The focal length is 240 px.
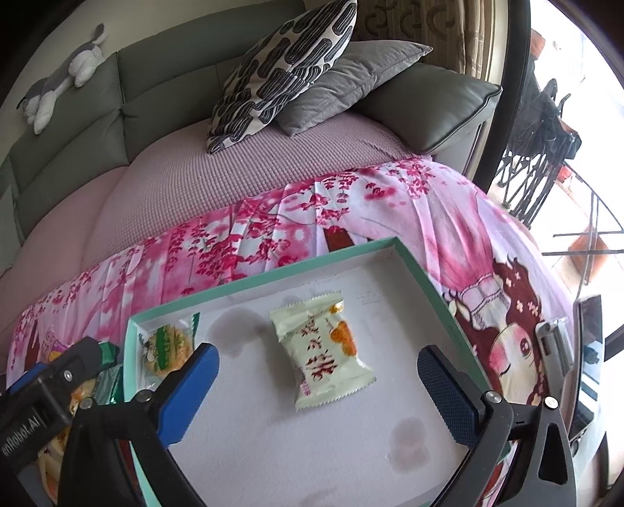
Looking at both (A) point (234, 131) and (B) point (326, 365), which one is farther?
(A) point (234, 131)

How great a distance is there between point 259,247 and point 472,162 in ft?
1.975

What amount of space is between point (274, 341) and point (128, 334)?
153 mm

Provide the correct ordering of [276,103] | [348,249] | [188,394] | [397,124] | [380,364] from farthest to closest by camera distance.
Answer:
1. [397,124]
2. [276,103]
3. [348,249]
4. [380,364]
5. [188,394]

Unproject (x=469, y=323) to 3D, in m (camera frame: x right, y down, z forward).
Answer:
(0.152, 0.047, 0.200)

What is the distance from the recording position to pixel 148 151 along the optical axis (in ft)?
1.813

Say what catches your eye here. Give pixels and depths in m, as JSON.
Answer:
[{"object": "pale mooncake packet", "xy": [324, 351], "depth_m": 0.177}]

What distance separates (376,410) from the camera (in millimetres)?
164

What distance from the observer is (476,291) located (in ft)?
0.714

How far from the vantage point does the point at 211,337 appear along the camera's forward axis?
0.208 meters

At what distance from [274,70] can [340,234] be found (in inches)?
13.16

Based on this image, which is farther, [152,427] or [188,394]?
[188,394]

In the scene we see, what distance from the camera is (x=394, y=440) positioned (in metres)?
0.148

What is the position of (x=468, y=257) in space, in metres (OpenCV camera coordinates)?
(0.182, -0.021, 0.245)

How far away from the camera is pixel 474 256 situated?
0.803ft

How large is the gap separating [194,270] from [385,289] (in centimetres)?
21.4

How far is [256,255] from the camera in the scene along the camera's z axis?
0.859 feet

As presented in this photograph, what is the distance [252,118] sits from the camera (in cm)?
37.9
